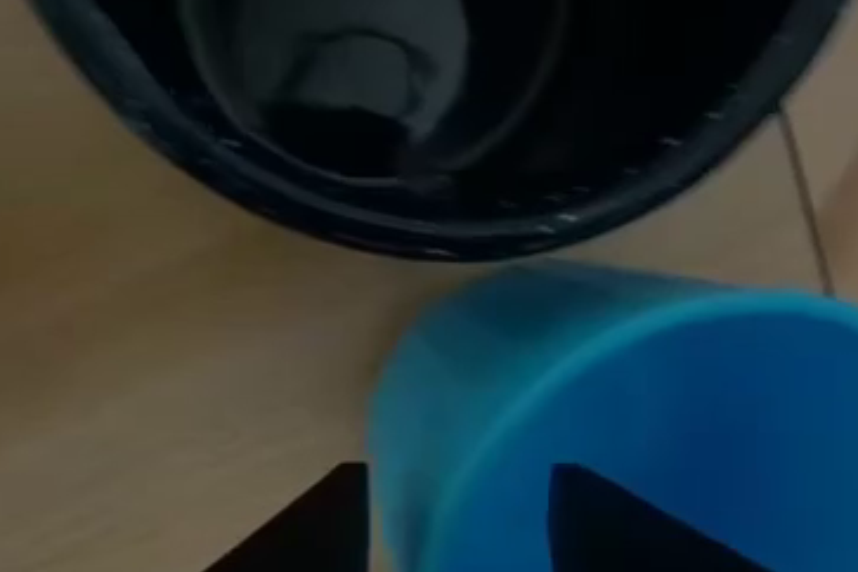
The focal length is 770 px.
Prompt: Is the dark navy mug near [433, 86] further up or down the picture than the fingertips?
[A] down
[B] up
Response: [B]

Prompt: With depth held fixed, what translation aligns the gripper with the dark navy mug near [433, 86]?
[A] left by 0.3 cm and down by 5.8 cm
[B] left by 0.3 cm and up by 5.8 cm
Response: [B]

